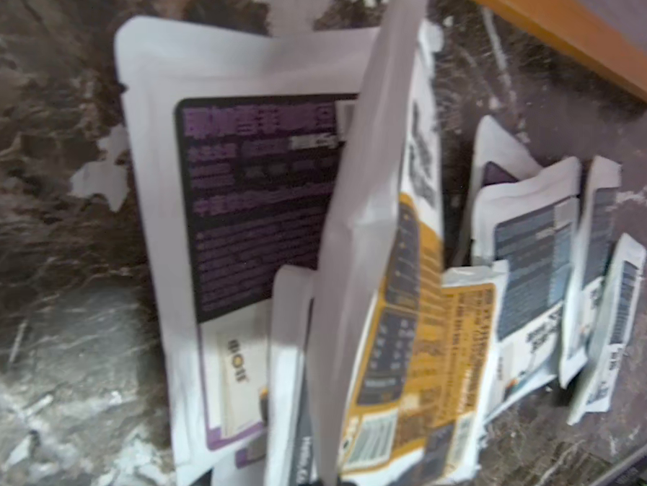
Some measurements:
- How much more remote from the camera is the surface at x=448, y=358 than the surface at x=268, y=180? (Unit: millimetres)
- Roughly 37mm.
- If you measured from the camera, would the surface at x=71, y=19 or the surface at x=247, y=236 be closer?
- The surface at x=71, y=19.
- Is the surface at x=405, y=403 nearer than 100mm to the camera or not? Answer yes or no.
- No.
